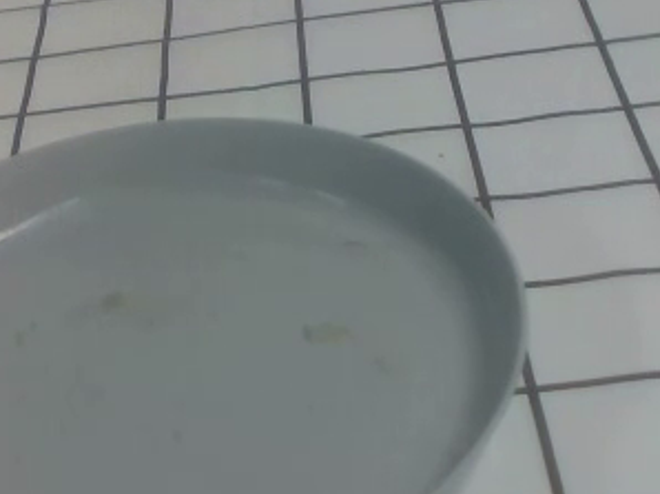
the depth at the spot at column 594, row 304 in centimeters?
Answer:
38
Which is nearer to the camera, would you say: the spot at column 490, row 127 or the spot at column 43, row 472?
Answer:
spot at column 43, row 472
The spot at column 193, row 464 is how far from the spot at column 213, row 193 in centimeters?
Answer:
12
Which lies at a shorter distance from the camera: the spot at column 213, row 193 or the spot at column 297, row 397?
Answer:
spot at column 297, row 397
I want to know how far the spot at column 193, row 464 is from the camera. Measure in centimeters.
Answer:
33
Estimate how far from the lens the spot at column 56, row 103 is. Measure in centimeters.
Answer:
51
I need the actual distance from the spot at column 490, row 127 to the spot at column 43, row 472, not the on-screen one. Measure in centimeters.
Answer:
20
